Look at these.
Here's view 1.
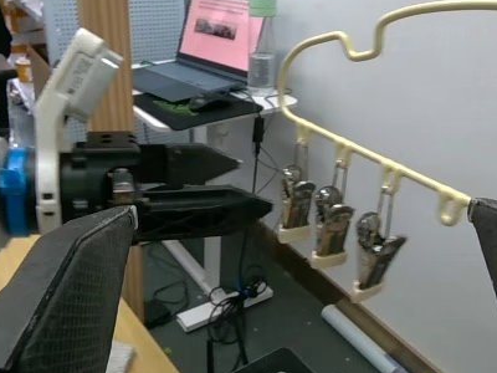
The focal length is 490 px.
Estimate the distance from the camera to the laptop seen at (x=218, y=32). 1.391 meters.
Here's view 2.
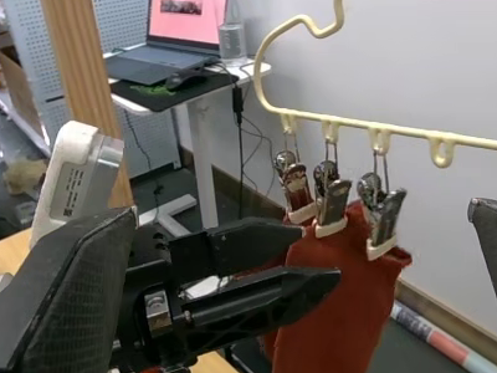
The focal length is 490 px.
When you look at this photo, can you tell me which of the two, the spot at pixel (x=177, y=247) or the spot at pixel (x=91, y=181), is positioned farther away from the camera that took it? The spot at pixel (x=177, y=247).
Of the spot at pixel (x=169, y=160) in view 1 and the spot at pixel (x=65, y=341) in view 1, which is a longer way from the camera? The spot at pixel (x=169, y=160) in view 1.
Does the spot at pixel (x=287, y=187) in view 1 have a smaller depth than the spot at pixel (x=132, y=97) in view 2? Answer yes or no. Yes.
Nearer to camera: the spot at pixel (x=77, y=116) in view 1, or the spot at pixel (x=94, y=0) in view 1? The spot at pixel (x=77, y=116) in view 1.
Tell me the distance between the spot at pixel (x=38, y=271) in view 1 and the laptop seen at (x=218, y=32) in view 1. 1.396 meters.
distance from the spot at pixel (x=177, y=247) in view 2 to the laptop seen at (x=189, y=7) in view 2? 1.266 meters.
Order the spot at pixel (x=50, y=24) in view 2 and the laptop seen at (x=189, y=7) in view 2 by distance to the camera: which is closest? The spot at pixel (x=50, y=24) in view 2.
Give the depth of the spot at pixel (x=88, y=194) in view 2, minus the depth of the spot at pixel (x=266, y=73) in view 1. -1.070 meters.
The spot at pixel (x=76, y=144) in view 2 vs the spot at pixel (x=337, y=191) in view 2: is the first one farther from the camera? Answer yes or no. No.
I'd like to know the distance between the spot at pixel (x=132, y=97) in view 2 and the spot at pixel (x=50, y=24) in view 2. 0.673 meters.
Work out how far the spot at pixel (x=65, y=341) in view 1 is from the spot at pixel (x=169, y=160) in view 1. 0.215 meters.
